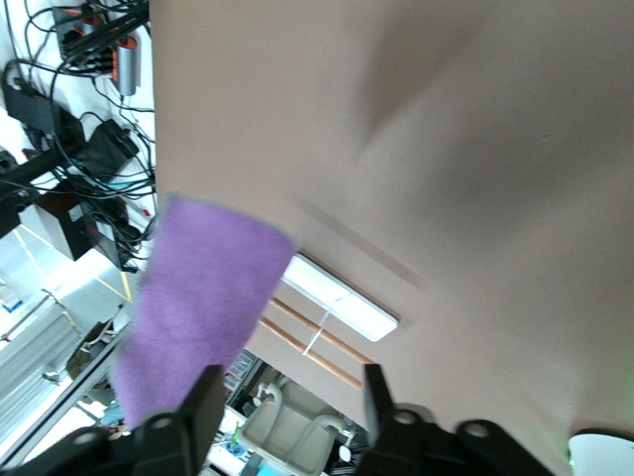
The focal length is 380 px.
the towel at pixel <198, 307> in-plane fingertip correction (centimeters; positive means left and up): [+5.8, +1.4]
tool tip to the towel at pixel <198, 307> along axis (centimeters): 5.7
